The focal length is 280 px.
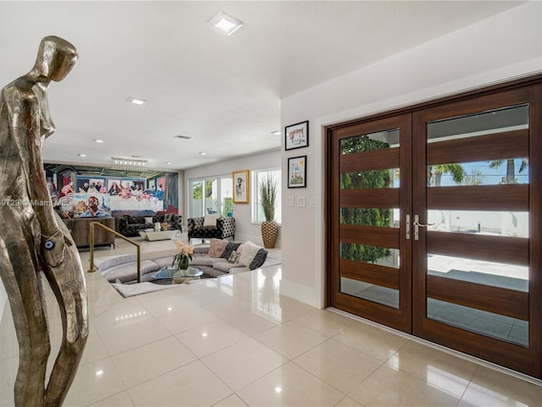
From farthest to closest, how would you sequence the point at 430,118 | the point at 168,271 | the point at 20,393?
the point at 168,271, the point at 430,118, the point at 20,393

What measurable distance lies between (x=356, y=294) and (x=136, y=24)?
9.97 ft

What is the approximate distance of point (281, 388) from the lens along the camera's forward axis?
1.78 meters

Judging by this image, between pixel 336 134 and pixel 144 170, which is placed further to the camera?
pixel 144 170

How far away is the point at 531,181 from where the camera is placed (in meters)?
1.81

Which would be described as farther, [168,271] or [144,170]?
[144,170]

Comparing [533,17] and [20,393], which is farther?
[533,17]

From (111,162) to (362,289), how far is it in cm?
934

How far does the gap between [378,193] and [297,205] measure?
39.3 inches

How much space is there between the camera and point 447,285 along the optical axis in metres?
2.19

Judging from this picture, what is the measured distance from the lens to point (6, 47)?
239cm

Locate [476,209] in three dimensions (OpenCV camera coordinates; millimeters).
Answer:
(1563, 47, 2045)

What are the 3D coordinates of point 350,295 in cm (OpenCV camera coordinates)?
(85, 97, 291)

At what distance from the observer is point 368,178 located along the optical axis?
274cm

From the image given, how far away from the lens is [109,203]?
389 inches

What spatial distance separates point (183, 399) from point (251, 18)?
2534 millimetres

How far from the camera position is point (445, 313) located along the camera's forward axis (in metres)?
2.22

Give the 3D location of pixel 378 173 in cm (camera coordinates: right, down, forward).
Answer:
(105, -29, 265)

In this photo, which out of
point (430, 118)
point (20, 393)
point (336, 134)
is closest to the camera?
point (20, 393)

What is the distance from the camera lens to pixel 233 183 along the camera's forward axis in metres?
8.92

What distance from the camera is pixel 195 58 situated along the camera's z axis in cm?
256

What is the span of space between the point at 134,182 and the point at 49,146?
3.82m

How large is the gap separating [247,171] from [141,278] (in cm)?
415
